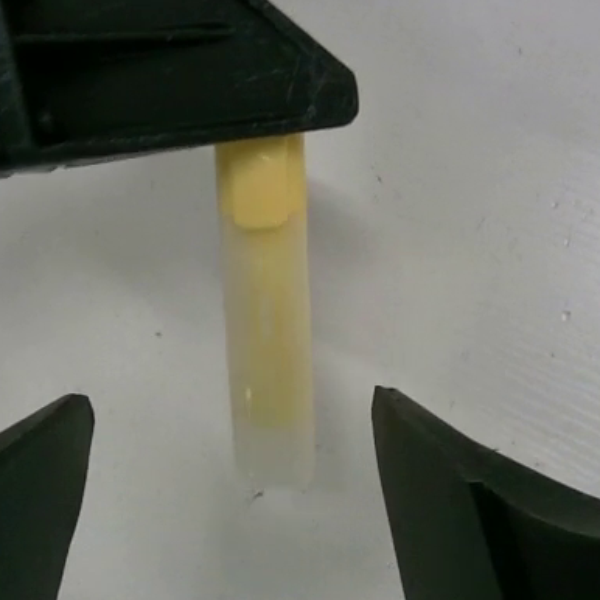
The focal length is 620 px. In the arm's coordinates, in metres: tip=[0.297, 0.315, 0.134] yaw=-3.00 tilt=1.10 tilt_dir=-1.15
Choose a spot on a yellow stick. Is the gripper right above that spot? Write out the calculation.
Yellow stick: at (261, 171)
Spot straight below the gripper: (279, 405)
Offset right in the picture: about 0.011 m (as if seen from straight overhead; perspective puts the point's pixel left of the landing spot)
Offset up in the picture: about 0.057 m
Picture right, in the arm's axes = (cos(yaw), sin(yaw)) = (cos(-3.00), sin(-3.00)) = (-0.990, -0.141)
Picture up, in the arm's axes = (-sin(yaw), cos(yaw)) = (0.141, -0.990)
Move = offset right * picture right + offset up * picture up = 0.011 * (-0.990, -0.141) + 0.057 * (0.141, -0.990) = (-0.003, -0.058) m
Goal = tip + move = (0.297, 0.315) + (-0.003, -0.058) = (0.294, 0.257) m
Length of the move = sqrt((-0.003)^2 + (-0.058)^2) = 0.058 m
Lined up (within 0.02 m)? 0.058 >= 0.02, so no
